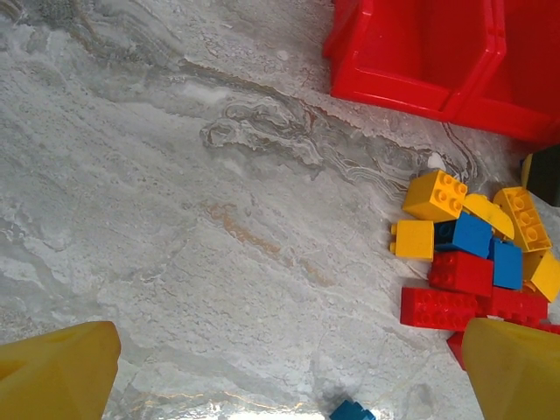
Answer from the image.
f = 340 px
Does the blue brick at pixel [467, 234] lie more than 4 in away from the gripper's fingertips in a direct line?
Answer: yep
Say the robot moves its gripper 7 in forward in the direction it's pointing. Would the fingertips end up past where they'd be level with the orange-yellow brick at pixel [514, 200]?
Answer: nope
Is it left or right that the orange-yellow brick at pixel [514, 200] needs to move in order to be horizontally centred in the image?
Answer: left
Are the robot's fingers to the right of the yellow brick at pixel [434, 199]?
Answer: nope
